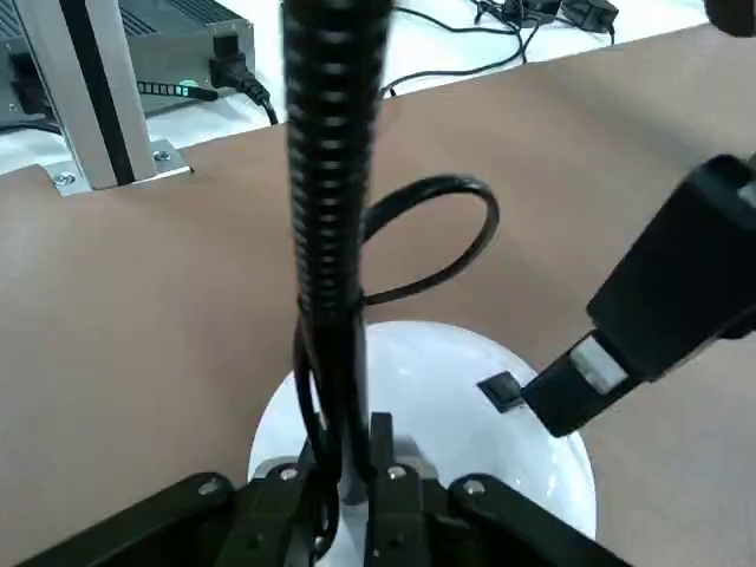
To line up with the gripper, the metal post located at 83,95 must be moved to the right in this image.
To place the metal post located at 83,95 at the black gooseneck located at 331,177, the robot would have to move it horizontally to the right in the image.
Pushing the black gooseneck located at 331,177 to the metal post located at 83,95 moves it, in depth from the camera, farther
